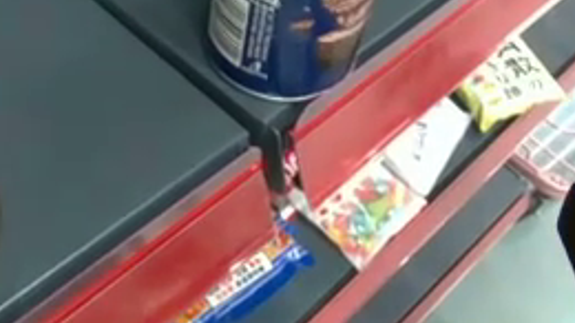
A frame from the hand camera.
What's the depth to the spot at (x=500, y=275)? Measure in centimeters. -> ~140.8 centimeters.
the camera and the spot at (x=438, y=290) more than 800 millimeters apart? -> Yes.
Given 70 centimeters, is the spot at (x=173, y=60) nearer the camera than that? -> Yes.
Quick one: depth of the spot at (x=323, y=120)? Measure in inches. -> ~12.3 inches.
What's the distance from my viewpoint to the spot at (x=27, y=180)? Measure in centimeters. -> ~26.3 centimeters.
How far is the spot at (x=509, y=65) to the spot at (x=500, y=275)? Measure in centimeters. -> ~59.2 centimeters.
